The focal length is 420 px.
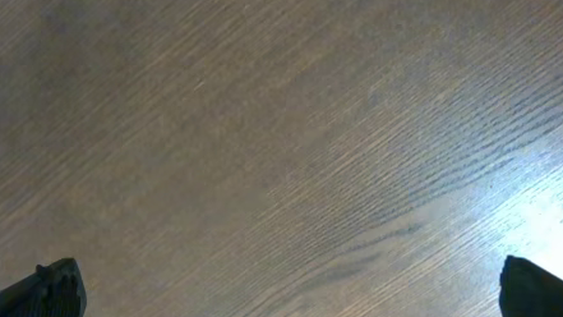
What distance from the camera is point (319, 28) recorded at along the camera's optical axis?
0.27 m

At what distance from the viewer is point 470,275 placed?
0.948 feet

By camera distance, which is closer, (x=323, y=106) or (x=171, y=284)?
(x=323, y=106)

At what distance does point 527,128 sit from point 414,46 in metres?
0.09

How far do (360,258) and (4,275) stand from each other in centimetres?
26.4

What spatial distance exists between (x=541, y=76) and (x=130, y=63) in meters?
0.28

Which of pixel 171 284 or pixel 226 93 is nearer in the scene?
pixel 226 93

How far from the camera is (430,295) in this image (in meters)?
0.29

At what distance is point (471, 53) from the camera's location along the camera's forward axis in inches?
10.45

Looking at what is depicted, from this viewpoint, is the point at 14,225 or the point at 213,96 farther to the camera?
the point at 14,225

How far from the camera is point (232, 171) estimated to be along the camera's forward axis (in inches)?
11.40

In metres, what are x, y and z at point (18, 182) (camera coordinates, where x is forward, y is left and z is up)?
(0.302, 0.192, -0.017)

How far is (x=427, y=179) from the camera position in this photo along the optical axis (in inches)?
11.05

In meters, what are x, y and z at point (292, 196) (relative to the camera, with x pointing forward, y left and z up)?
(0.289, -0.008, -0.026)

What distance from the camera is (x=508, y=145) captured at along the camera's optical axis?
273mm

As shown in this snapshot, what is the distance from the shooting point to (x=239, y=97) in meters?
0.28

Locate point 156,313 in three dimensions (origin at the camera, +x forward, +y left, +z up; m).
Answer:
(0.310, 0.091, -0.113)

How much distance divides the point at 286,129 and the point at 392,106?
0.238 ft

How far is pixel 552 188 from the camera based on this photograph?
276 millimetres

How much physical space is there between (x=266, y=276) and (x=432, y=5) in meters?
0.22
